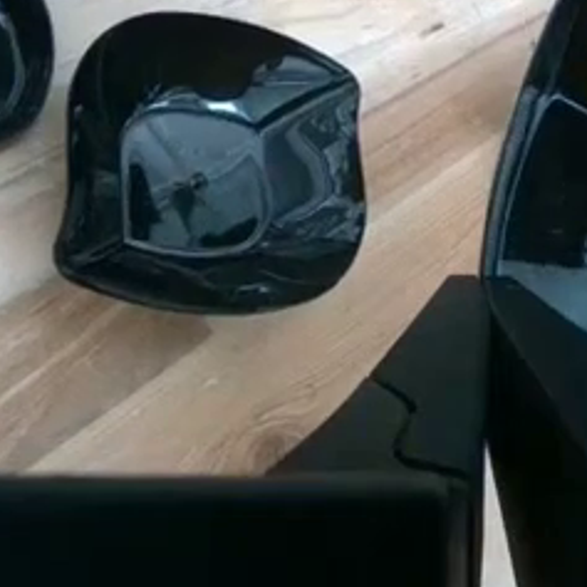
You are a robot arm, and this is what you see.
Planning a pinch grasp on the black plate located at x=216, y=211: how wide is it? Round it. 8cm.
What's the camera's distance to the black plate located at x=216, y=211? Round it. 22cm.
